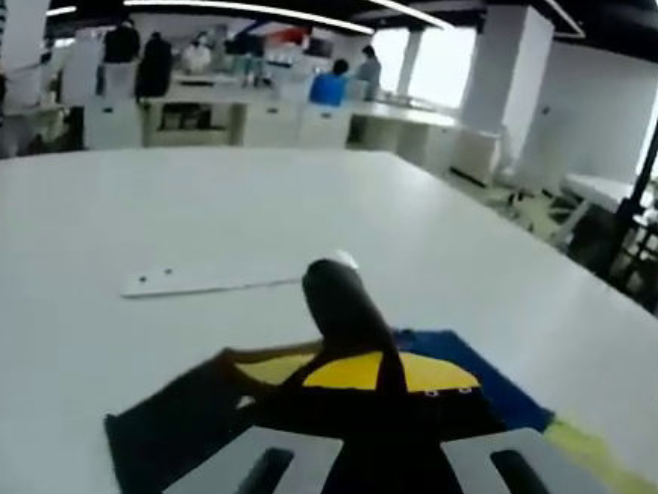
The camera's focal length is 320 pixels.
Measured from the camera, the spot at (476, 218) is 62 cm away.
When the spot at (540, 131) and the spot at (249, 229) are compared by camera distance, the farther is the spot at (540, 131).
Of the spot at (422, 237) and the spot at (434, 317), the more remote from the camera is the spot at (422, 237).
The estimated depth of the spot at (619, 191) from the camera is 153 cm.
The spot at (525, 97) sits 308 cm from the camera.
